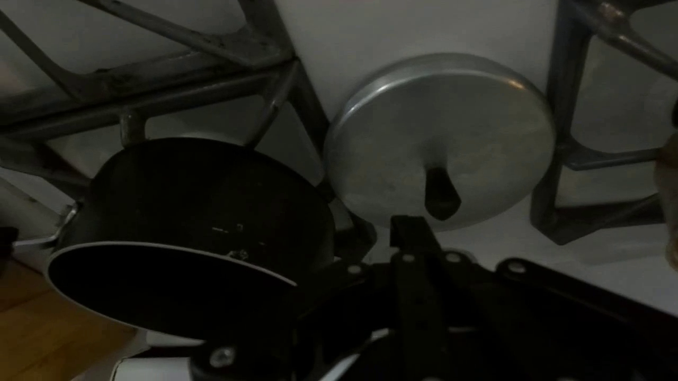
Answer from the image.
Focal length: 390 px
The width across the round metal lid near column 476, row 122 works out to 15 centimetres.
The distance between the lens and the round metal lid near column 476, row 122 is 24 centimetres.
